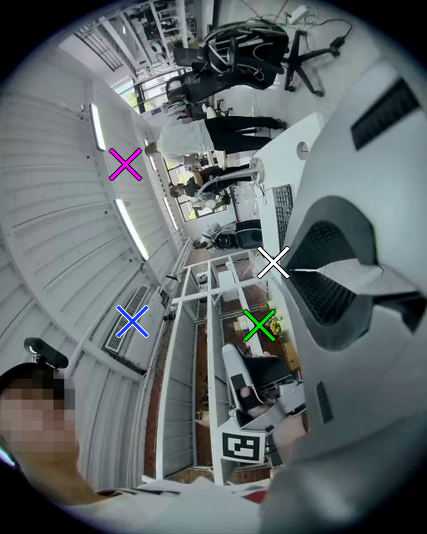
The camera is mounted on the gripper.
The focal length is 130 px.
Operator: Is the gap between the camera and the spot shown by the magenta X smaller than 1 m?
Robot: no
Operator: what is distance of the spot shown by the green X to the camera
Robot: about 1.80 m
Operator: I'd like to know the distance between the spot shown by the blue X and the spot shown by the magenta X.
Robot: about 3.84 m
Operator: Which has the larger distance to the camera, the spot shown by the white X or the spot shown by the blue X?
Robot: the spot shown by the blue X
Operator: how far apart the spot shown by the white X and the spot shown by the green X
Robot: about 1.35 m
